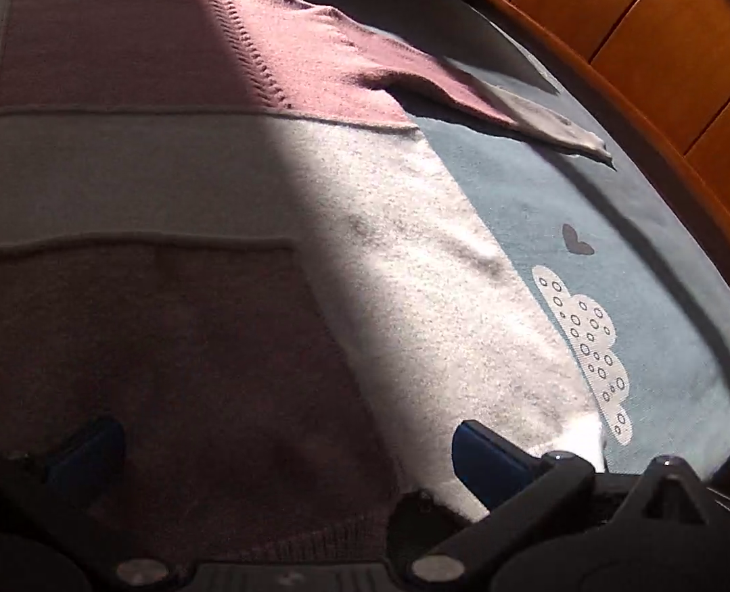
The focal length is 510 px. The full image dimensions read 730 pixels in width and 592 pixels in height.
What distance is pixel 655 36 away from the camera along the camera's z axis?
0.694 meters

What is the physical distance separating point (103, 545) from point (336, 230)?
20.3cm

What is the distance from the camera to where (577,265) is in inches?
14.66

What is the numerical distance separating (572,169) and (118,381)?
51.0cm

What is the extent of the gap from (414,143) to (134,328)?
0.797 feet

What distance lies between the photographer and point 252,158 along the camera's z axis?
0.834 feet

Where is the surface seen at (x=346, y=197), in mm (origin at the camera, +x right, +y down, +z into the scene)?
(-10, -53, 268)

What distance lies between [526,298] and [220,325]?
0.183 m

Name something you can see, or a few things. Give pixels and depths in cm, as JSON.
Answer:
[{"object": "wooden headboard", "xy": [653, 51], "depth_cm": 70.2}]

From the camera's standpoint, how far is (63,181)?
0.186 meters

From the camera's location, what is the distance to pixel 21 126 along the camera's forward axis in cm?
19.4

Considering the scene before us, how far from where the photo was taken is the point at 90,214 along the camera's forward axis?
18.3cm

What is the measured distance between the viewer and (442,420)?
0.208 metres

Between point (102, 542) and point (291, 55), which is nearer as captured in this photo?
point (102, 542)

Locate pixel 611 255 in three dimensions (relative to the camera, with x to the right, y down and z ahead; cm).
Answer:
(22.7, -3.7, 42.2)

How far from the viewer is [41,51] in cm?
23.8

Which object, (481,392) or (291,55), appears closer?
(481,392)

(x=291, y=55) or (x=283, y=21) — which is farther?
(x=283, y=21)
